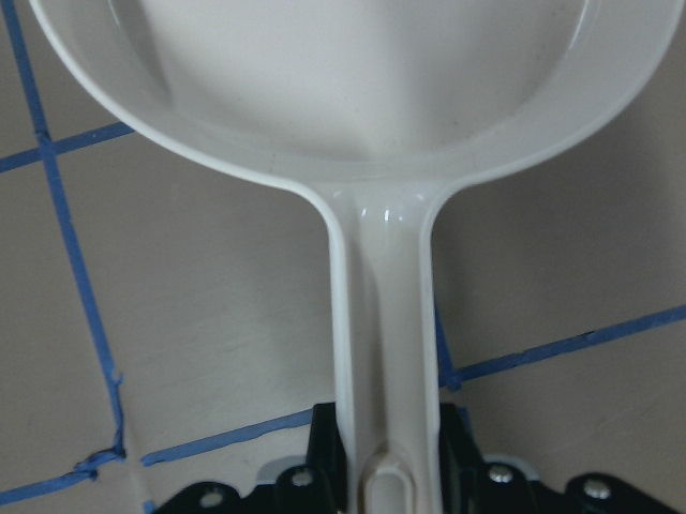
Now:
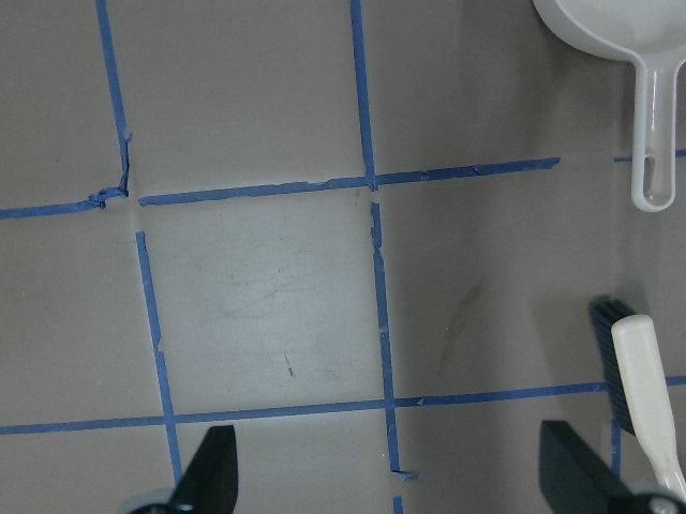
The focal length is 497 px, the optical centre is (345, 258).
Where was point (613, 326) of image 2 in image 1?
out of view
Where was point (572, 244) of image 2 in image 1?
out of view
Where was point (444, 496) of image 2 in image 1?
out of view
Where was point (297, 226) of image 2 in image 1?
hidden
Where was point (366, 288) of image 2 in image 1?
out of view
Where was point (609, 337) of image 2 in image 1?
out of view
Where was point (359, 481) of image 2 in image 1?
out of view
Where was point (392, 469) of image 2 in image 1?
out of view
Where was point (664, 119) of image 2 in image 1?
out of view
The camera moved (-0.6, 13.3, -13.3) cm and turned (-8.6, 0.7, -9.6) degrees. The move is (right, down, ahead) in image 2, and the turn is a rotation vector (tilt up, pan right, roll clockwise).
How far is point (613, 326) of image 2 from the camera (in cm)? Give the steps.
Match in image 1: out of view, so can't triangulate
Depth by eye ≈ 46.3 cm
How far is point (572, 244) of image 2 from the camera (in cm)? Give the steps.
Match in image 1: out of view, so can't triangulate
Depth by eye ≈ 49.6 cm
